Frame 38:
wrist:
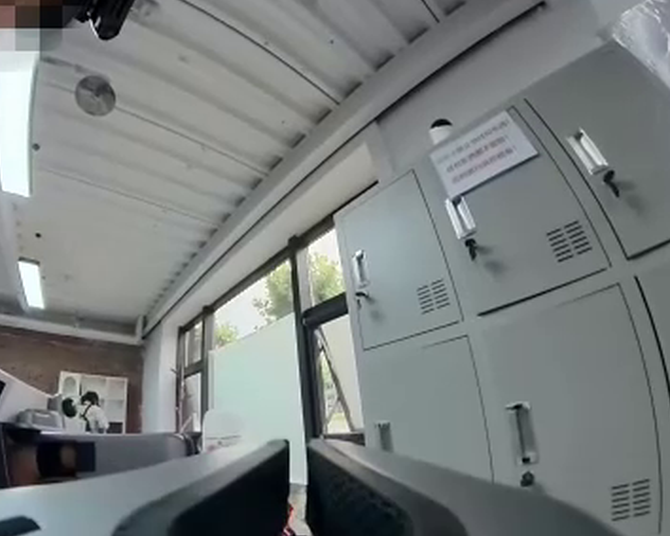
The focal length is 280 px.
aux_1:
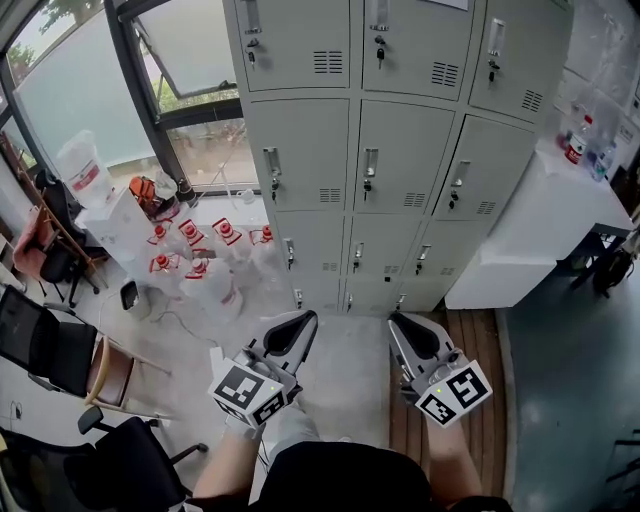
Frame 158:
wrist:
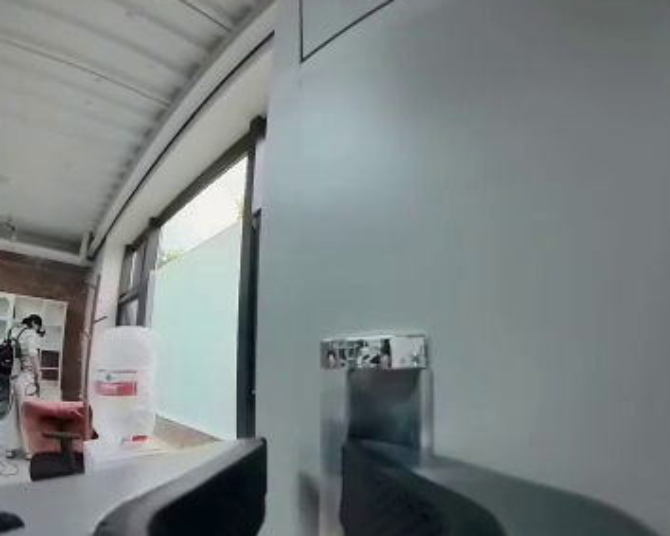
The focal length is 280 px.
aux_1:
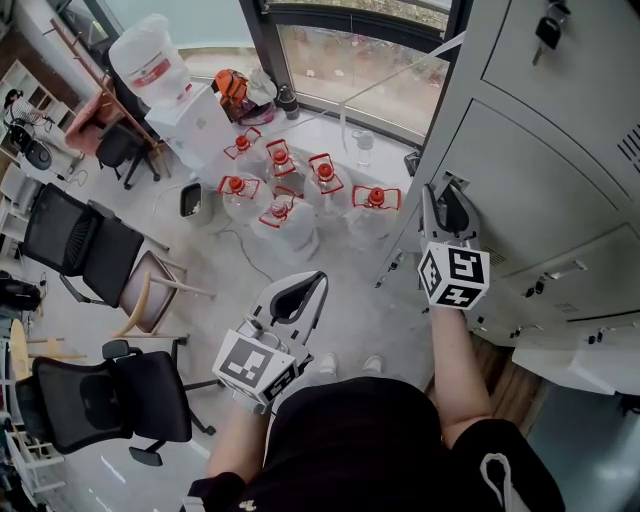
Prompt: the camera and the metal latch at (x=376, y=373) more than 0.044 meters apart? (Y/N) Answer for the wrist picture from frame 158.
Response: Y.

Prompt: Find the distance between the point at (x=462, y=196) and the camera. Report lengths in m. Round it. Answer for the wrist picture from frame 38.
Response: Approx. 0.6 meters.

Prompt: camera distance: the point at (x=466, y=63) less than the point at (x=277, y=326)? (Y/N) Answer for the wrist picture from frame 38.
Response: Y.

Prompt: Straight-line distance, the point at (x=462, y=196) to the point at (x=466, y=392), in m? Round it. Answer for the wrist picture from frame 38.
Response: Approx. 0.4 meters.

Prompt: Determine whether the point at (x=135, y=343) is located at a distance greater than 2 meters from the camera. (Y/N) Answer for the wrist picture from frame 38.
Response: Y.

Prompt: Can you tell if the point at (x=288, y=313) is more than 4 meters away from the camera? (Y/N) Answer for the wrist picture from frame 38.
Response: N.

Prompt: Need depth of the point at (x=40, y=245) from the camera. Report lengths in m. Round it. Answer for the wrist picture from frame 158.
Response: Approx. 2.7 meters.

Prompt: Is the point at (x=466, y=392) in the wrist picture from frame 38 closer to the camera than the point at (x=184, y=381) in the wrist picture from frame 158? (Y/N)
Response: Y.

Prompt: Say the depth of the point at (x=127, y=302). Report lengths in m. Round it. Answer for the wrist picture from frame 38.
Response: Approx. 3.4 meters.

